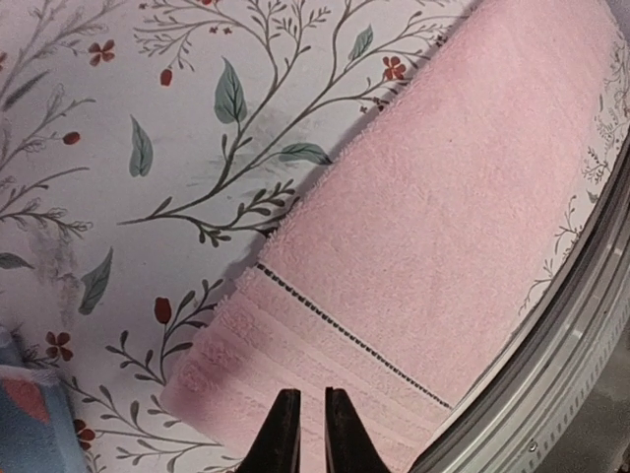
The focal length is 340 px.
**The surface at (454,437) farther than the surface at (57,294) by? In m, please.**
Roughly 0.070 metres

**Can you measure the surface at (540,439) to the surface at (134,88)? In m, please.**
Roughly 0.386 metres

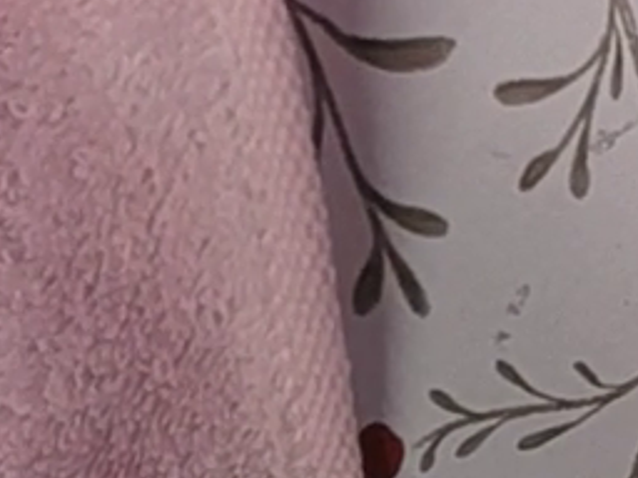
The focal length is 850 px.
**Can you measure the surface at (517,424) to the surface at (626,387)? In m, please.**
Roughly 0.013 metres

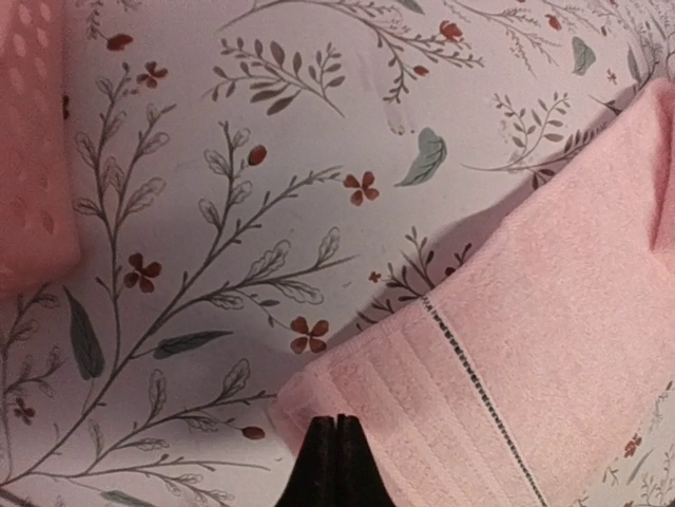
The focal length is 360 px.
**Can you measure the surface at (579,393) to the surface at (54,105)? In m, please.**
Roughly 0.252 metres

